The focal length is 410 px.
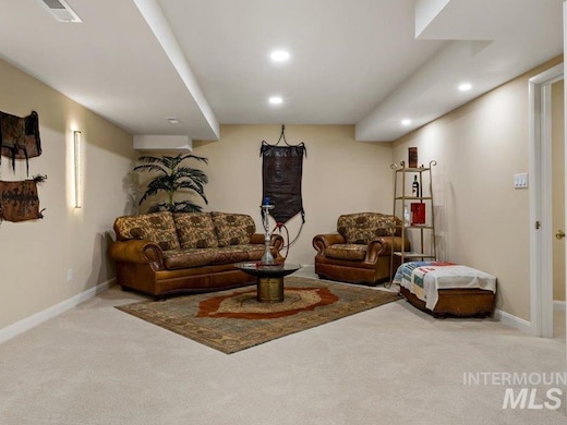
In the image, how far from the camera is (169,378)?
95.8 inches

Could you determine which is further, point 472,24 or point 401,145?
point 401,145

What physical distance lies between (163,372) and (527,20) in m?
3.14

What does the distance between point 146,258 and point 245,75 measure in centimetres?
234

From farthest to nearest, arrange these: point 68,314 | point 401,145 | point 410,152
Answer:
1. point 401,145
2. point 410,152
3. point 68,314

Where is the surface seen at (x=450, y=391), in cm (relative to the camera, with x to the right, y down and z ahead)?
(92, 99, 232)

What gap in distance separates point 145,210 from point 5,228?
11.6ft

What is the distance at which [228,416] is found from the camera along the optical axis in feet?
6.53

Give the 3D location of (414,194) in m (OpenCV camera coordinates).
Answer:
(1.86, -0.26, 5.96)

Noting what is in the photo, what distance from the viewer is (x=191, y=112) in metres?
5.05

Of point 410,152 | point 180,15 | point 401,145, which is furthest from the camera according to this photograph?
point 401,145

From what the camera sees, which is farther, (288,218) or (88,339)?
(288,218)

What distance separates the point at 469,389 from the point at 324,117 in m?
4.96

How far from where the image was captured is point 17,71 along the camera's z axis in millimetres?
3358

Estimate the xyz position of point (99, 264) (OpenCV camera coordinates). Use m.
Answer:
(-2.34, 0.66, 5.10)

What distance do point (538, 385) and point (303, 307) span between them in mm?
2170

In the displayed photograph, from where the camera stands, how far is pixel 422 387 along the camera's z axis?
2.37 meters

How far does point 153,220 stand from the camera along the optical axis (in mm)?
5406

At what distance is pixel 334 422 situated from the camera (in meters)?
1.96

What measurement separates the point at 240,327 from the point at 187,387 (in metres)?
1.17

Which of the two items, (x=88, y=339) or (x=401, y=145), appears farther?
(x=401, y=145)

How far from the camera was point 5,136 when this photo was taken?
3.17 m

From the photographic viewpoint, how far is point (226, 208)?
23.1 ft
